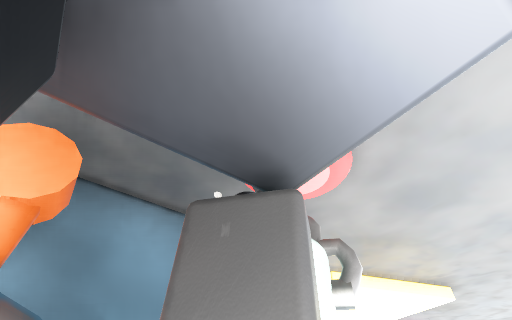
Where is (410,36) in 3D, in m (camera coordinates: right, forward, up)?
(0.026, 0.045, 0.021)

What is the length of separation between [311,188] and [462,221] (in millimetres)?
124

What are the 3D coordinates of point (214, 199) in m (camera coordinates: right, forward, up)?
(-0.011, 0.070, -0.010)

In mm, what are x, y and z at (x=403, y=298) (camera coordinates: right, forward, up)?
(152, 272, -143)

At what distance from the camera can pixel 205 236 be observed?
6.3cm

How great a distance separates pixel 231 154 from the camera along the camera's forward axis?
0.068m

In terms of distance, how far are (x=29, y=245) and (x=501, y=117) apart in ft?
0.738

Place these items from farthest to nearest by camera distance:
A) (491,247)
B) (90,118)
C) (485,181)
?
1. (491,247)
2. (485,181)
3. (90,118)

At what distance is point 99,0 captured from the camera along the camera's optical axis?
0.042 meters

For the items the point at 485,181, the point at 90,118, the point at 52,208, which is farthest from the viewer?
the point at 485,181

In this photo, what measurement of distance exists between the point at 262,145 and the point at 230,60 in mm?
23

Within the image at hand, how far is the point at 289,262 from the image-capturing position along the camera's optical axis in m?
0.054

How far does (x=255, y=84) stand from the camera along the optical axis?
0.172ft

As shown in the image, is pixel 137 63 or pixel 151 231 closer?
pixel 137 63

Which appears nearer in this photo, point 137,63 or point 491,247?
point 137,63

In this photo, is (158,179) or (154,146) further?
(158,179)

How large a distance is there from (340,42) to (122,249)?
0.153 m

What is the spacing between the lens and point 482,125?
0.398 ft

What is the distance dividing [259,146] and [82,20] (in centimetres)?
4.2

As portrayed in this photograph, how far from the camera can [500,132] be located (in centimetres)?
12.4

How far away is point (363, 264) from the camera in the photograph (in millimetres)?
245

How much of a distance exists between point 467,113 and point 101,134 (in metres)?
0.172

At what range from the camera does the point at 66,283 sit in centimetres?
12.5
